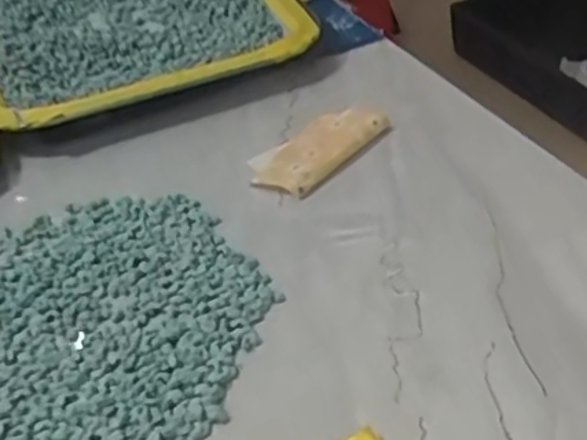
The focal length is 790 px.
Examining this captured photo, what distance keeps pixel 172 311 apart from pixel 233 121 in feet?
0.47

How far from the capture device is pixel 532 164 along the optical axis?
349 millimetres

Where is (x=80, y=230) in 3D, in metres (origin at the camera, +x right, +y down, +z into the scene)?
(-0.094, 0.005, 0.362)

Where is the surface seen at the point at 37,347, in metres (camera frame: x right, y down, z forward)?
(-0.097, 0.048, 0.308)

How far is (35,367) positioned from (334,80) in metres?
0.23

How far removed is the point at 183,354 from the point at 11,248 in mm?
114

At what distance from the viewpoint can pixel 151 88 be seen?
421 mm

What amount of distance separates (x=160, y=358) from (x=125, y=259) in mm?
63

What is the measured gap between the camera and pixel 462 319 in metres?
0.29

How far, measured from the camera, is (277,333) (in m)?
0.30

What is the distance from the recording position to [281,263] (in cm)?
32.7

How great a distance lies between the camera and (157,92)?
16.57 inches

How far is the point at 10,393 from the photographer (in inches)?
11.40

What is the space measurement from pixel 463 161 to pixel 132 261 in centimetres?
15.5

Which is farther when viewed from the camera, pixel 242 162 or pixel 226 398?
pixel 242 162

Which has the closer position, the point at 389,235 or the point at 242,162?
the point at 389,235

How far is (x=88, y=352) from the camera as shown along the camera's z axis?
0.983ft

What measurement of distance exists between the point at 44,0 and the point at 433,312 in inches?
15.64

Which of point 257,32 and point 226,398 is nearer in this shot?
point 226,398

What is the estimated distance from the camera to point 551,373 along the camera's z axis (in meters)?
0.27

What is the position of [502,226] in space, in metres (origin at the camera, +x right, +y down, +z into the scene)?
(0.089, 0.003, 0.330)

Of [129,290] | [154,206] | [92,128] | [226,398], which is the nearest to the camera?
[226,398]

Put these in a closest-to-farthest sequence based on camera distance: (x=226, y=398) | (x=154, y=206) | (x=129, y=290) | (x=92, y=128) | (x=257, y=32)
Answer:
1. (x=226, y=398)
2. (x=129, y=290)
3. (x=154, y=206)
4. (x=92, y=128)
5. (x=257, y=32)
